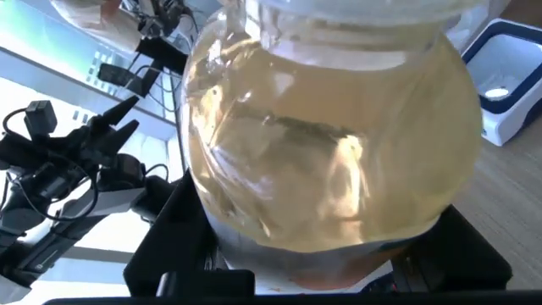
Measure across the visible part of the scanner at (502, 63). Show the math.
True span ≈ 14.9 cm
Edge pixels: (502, 19), (502, 145)
Span in the image = 145 - 19 = 126 px
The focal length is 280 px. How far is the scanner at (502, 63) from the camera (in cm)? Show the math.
Depth = focal length * true span / span in the image = 280 * 14.9 / 126 = 33.1 cm
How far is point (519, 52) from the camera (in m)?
0.306
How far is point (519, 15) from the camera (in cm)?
38.5
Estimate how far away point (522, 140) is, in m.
0.327
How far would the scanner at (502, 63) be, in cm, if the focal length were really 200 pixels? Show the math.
Depth = focal length * true span / span in the image = 200 * 14.9 / 126 = 23.7 cm
